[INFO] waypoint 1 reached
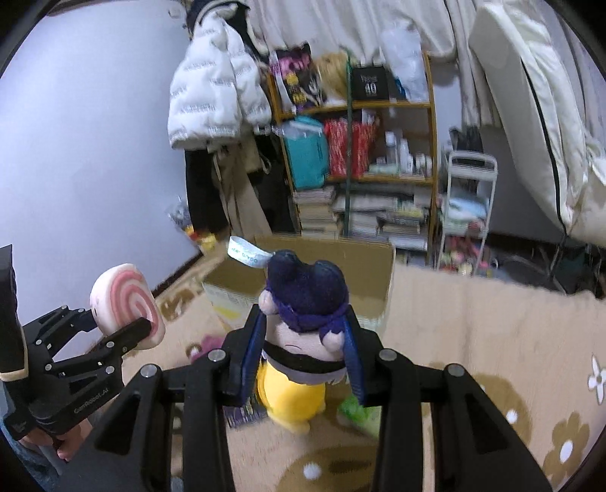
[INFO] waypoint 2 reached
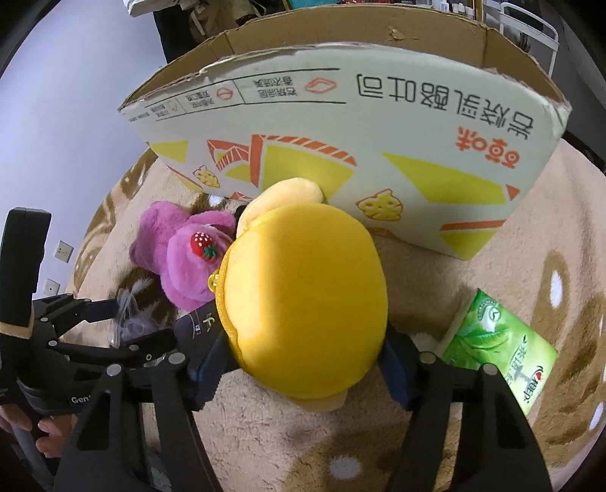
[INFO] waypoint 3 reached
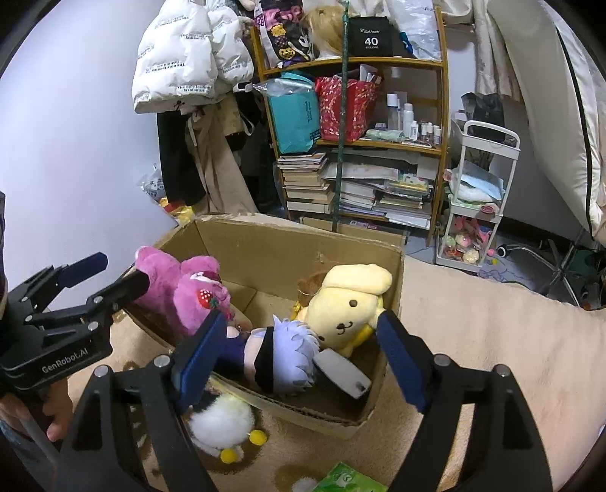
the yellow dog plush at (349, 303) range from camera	18.7 centimeters
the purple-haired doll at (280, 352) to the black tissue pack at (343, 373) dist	5.7 centimeters
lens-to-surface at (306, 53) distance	66.0 centimeters
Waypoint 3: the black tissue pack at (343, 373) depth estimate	14.8 centimeters
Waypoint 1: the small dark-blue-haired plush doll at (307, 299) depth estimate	10.4 centimeters
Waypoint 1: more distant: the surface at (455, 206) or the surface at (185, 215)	the surface at (185, 215)
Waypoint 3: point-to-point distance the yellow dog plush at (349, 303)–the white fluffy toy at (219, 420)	15.7 centimeters
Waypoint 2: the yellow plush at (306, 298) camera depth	8.2 centimeters
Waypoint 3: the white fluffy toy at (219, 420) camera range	15.6 centimeters
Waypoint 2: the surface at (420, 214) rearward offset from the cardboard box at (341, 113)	3.3 centimeters
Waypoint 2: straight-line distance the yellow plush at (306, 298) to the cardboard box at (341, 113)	6.7 centimeters
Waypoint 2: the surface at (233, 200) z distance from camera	18.8 centimeters
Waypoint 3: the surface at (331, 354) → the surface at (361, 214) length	87.4 centimeters
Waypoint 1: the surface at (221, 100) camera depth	70.3 centimeters
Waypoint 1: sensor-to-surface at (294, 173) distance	103.8 centimeters
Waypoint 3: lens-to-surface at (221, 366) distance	18.4 centimeters
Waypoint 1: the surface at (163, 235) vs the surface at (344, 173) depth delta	17.6 centimeters
